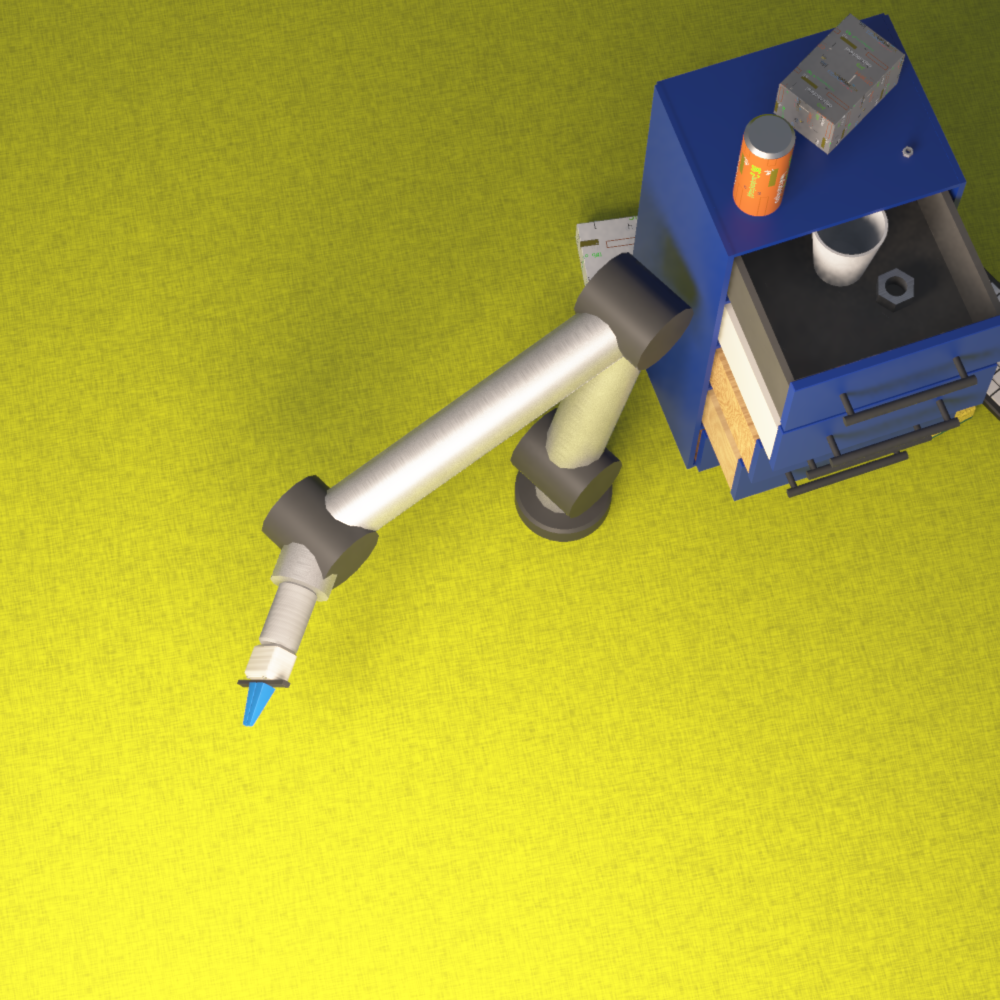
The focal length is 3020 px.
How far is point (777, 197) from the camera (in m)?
3.195
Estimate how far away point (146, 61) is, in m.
3.946
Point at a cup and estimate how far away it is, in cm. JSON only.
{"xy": [848, 248], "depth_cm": 333.3}
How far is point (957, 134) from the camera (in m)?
3.928
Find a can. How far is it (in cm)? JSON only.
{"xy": [763, 164], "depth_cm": 311.6}
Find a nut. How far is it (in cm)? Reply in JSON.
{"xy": [894, 280], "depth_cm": 331.2}
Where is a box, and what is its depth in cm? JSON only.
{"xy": [839, 83], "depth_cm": 321.8}
